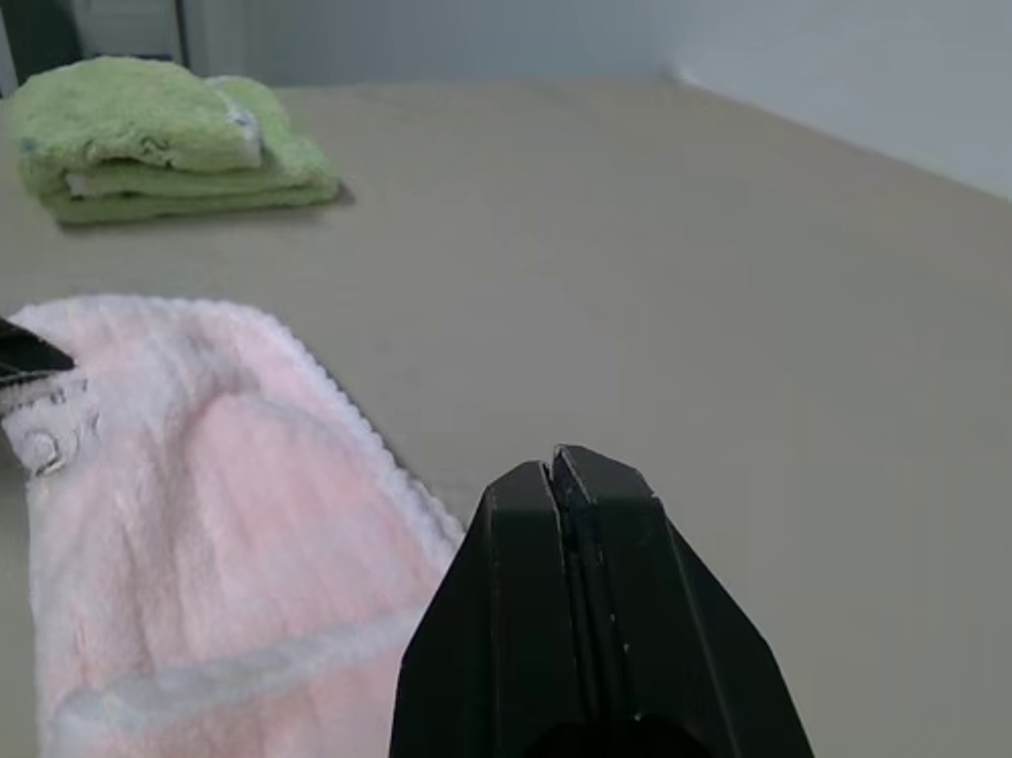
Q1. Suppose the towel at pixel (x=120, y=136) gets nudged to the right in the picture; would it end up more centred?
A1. yes

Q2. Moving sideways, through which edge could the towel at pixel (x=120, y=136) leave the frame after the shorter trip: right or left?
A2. left

